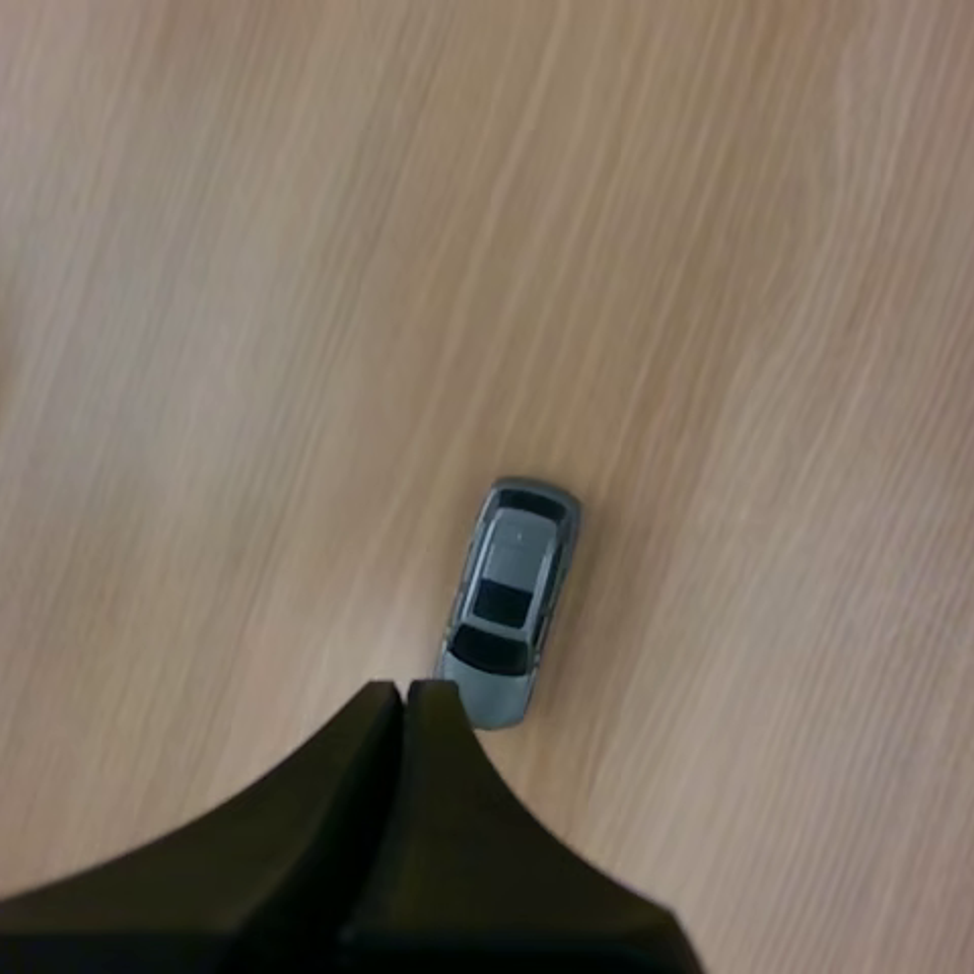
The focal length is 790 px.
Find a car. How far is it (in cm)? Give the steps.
Position in the image: (510, 601)
Edge pixels: (460, 589), (551, 616)
Apparent size = √((551 − 460)² + (616 − 589)²) = 95 px
Real size ≈ 2.5 cm
Distance from the camera = focal length × real size ÷ apparent size = 790 × 2.5 ÷ 95 = 20.8 cm
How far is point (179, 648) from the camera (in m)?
0.228
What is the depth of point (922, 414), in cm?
21.7
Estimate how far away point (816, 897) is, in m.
0.225
